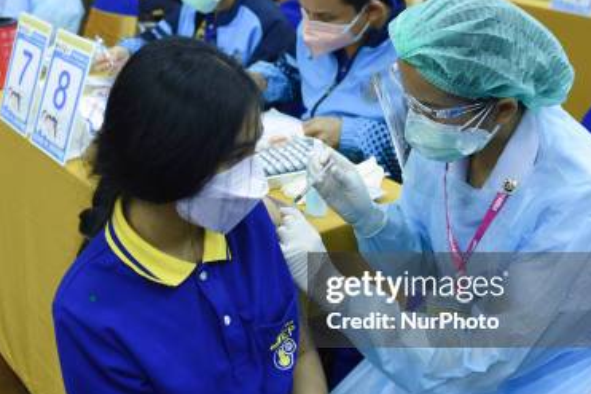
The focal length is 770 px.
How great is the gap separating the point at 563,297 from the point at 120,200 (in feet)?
2.19

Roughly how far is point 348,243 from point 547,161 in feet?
1.56

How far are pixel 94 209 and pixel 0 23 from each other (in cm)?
125

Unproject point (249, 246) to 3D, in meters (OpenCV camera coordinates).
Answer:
(-0.07, 0.08, 1.18)

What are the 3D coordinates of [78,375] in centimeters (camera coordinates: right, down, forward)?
(-29, 24, 101)

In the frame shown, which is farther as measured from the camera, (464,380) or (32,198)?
(32,198)

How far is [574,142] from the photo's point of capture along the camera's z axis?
123 centimetres

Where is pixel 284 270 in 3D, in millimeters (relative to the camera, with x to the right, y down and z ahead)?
(-19, 117, 1231)

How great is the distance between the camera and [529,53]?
116 cm

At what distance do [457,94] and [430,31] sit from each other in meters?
0.11

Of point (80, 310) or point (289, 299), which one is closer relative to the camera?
point (80, 310)

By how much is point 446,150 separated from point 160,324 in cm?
55

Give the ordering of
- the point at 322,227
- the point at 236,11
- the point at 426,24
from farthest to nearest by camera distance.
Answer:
the point at 236,11, the point at 322,227, the point at 426,24

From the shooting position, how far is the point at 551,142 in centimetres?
122

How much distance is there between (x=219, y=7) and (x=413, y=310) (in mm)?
1344

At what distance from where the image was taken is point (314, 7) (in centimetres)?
188

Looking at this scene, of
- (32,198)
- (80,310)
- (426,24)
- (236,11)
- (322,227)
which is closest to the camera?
(80,310)

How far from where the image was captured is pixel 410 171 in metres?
1.45

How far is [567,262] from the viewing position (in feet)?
3.81

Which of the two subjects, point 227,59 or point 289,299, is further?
point 289,299

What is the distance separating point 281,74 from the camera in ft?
7.44

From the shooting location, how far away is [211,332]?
42.7 inches

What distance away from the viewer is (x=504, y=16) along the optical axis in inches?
45.6
